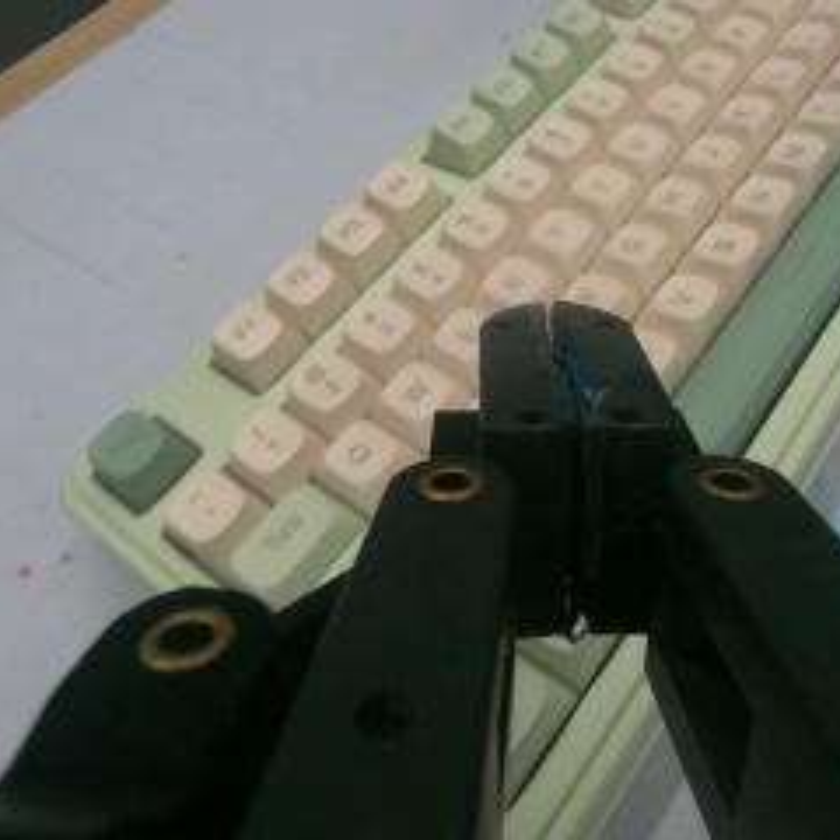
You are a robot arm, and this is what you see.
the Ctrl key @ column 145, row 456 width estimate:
0.02 m
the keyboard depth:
0.20 m
